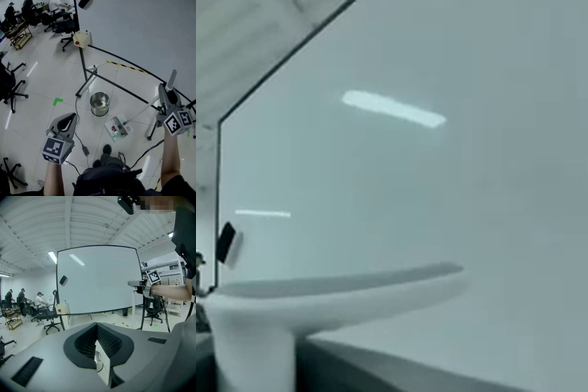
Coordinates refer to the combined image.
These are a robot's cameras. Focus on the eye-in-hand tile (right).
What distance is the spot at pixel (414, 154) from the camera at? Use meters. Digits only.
0.450

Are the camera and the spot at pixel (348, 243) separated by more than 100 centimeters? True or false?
false

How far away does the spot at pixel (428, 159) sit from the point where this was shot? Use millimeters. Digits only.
438

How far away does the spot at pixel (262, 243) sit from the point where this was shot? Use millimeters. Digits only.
608

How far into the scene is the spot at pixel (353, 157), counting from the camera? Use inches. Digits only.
20.0

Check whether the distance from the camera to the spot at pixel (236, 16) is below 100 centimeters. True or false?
false

